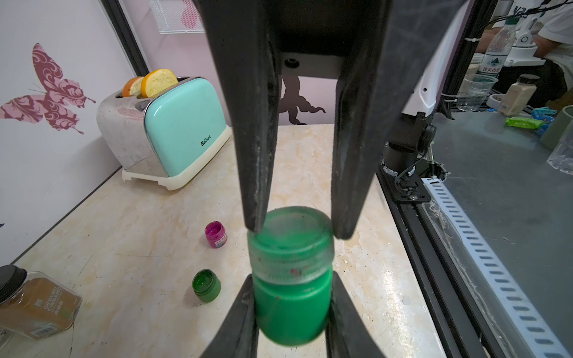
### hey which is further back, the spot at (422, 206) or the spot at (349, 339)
Ranking the spot at (422, 206) and the spot at (349, 339) by depth, the farther comes out as the spot at (422, 206).

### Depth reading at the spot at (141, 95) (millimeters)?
The spot at (141, 95) is at a depth of 442 mm.

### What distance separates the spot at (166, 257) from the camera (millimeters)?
The depth of the spot at (166, 257) is 355 mm.

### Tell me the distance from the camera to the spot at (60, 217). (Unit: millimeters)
The spot at (60, 217) lies at roughly 471 mm from the camera.

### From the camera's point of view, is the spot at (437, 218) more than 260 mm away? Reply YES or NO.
YES

